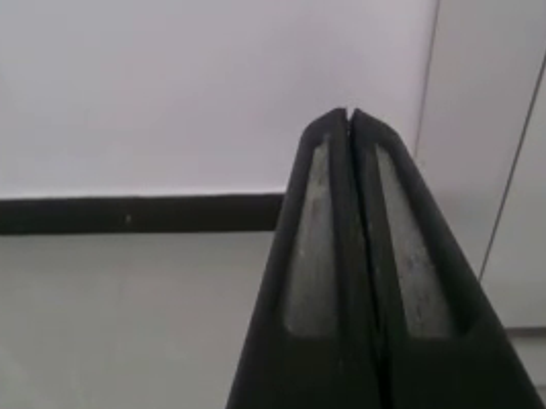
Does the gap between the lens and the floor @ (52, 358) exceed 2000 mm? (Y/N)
N
